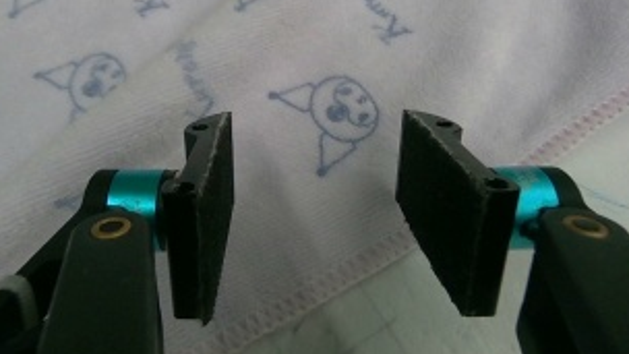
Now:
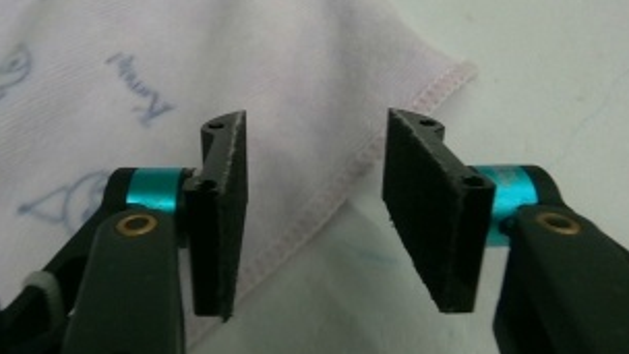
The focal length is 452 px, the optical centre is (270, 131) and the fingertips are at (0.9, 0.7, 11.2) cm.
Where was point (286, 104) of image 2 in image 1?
[523, 46]
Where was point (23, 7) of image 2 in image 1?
out of view
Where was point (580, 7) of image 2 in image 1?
out of view
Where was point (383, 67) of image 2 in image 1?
out of view
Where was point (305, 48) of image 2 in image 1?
out of view
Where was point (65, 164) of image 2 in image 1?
[309, 65]
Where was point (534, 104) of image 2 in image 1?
out of view
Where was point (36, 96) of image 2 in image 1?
out of view
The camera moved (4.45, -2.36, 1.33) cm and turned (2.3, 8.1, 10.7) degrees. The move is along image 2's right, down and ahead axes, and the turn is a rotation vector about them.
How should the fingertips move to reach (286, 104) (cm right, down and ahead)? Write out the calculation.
Same point in image 1: (523, 46)
Lens distortion: small
With the camera's turn undone = (523, 46) rotated by (-2.3, -8.1, -10.7) degrees = (427, 33)
Disparity in x = 427 - 286 = 141 px
Pixels from centre = 427 - 270 = 157 px
Depth = (focal length × move right - pixels from centre × move ahead) / disparity = (452 × 4.45 - 157 × 1.33) / 141 = (2011.4 - 208.81) / 141 = 1802.59 / 141 = 12.8 cm
Right of the camera = (x - centre x) × depth / focal length = (286 - 270) × 12.8 / 452 = 0.5 cm
Down from the camera = (y - centre y) × depth / focal length = (104 - 131) × 12.8 / 452 = -0.8 cm
Offset = (right, down, depth) - fingertips = (0.5, -0.8, 12.8) - (0.9, 0.7, 11.2) = (-0.4, -1.5, 1.6) cm
Would closing now pinch that exact spot? no
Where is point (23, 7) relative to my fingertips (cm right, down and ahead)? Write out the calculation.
Same point in image 1: out of view, so can't triangulate
Depth by eye ≈ 14.3 cm
Right of the camera = (x - centre x) × depth / focal length = (23 - 270) × 14.3 / 452 = -7.8 cm
Down from the camera = (y - centre y) × depth / focal length = (7 - 131) × 14.3 / 452 = -3.9 cm
Offset = (right, down, depth) - fingertips = (-7.8, -3.9, 14.3) - (0.9, 0.7, 11.2) = (-8.7, -4.6, 3.1) cm
Would closing now pinch that exact spot? no
